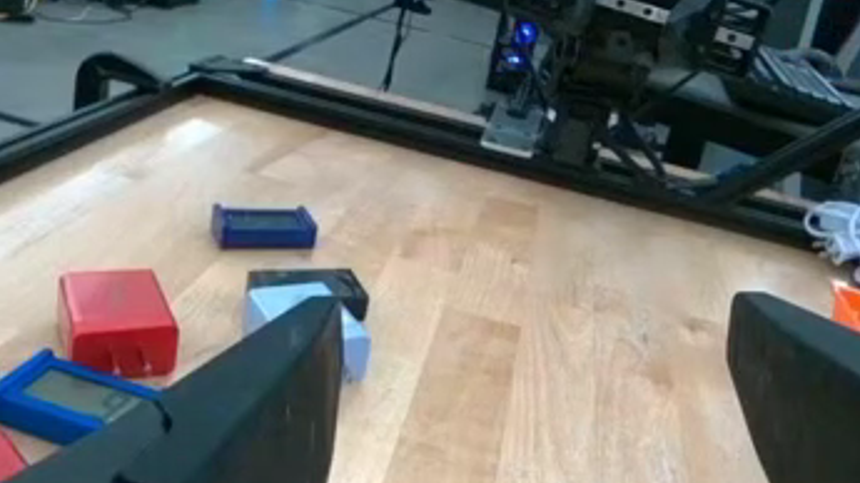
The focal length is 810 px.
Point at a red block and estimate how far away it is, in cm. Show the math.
Pixel: (115, 319)
Edges: (61, 323), (175, 323)
Apparent size = 175 - 61 = 114 px
Real size ~ 5.1 cm
Distance from the camera = focal length * real size / apparent size = 810 * 5.1 / 114 = 36.2 cm
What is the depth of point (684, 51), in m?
0.55
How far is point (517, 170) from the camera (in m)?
0.76
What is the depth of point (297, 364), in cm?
8.4
